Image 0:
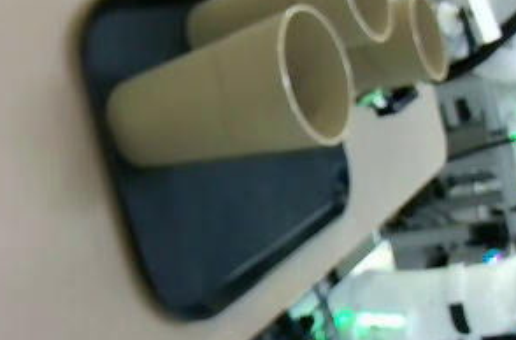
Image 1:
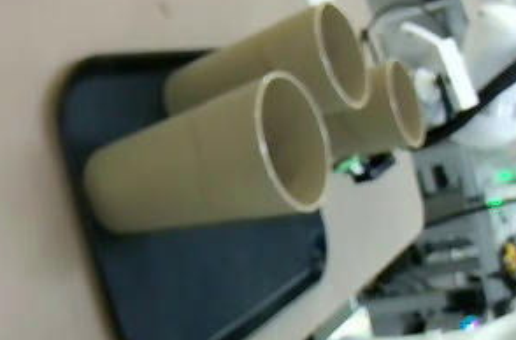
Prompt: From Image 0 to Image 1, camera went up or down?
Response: up

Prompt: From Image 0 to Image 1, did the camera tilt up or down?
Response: up

